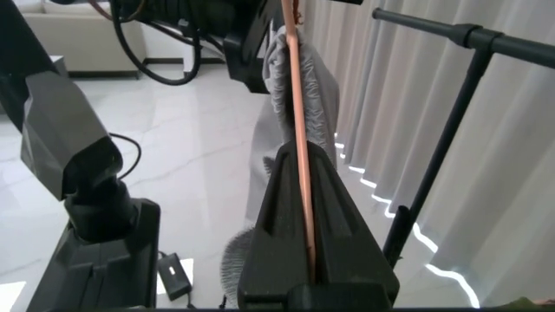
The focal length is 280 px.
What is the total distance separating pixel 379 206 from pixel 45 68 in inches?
69.68

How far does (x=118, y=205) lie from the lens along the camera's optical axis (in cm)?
43.2

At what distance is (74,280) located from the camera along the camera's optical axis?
0.388 m

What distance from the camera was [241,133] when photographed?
8.123ft

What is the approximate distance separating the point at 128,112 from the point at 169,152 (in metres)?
0.916

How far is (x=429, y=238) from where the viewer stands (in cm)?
152.9

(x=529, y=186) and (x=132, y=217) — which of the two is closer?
(x=132, y=217)

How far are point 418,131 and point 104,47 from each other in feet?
11.009

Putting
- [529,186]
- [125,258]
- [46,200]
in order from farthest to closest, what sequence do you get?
[46,200], [529,186], [125,258]

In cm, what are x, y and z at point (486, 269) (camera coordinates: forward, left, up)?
(122.0, -94.4, -50.8)

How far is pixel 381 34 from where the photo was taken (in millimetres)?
1693

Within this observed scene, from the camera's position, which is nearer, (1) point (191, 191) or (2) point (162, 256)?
(2) point (162, 256)

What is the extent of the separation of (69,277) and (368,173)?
72.53 inches

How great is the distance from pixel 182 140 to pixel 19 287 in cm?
136.3

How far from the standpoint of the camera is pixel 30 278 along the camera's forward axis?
49.38 inches

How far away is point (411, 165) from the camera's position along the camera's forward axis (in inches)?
61.57

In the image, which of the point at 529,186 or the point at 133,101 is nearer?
the point at 529,186

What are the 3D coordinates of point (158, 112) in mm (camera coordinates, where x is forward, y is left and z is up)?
(2752, 1146, 431)

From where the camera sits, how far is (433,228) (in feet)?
4.932

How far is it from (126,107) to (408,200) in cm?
265.8

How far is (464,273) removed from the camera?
52.53 inches

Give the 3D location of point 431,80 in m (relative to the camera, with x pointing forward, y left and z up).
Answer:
(1.417, -0.804, 0.388)

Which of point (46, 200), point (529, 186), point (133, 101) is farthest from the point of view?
point (133, 101)
